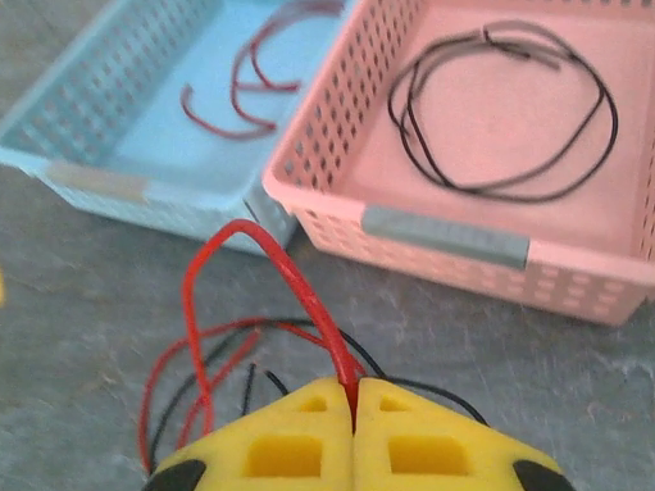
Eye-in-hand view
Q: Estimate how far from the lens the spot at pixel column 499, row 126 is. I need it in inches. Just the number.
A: 14.0
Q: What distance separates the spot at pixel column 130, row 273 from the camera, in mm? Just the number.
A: 369
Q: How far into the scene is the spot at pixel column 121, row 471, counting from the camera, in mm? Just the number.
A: 298
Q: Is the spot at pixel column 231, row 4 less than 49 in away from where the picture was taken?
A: Yes
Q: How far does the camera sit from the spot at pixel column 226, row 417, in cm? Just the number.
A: 29.9
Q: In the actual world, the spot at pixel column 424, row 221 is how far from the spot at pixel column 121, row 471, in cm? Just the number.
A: 22.3
